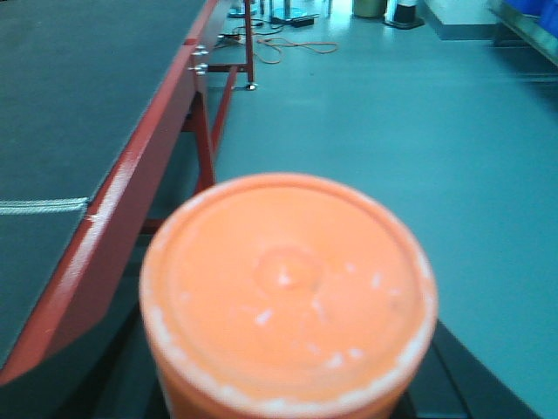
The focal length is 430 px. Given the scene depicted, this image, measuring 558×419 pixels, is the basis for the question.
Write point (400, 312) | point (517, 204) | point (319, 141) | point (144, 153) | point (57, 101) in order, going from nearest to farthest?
point (400, 312) < point (144, 153) < point (57, 101) < point (517, 204) < point (319, 141)

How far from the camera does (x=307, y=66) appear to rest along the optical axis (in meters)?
2.740

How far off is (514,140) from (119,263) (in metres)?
2.045

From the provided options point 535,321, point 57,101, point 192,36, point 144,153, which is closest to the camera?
point 144,153

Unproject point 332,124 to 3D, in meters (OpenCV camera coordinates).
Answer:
(0.324, -0.335, 2.205)

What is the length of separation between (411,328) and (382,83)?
2618mm

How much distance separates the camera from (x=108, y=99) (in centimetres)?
84.4

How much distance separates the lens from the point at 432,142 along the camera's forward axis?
2059 millimetres

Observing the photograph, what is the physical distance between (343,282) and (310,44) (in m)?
3.102

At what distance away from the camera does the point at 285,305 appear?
78 millimetres

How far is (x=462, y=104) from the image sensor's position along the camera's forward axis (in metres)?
2.327

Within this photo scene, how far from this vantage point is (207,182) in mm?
1347

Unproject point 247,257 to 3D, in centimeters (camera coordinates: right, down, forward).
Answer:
(-0.4, 1.3, 8.6)

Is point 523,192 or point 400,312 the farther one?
point 523,192

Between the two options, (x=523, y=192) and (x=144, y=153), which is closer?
(x=144, y=153)

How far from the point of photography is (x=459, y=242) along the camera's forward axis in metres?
1.581

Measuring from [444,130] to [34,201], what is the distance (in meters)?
1.957

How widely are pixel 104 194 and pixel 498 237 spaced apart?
148.0cm

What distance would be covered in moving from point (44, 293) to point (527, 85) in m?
2.718

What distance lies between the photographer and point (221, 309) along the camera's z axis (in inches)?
3.04

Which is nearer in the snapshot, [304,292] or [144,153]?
[304,292]

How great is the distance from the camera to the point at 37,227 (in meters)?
0.563

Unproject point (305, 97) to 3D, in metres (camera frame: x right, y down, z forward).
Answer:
(0.205, -0.523, 2.435)
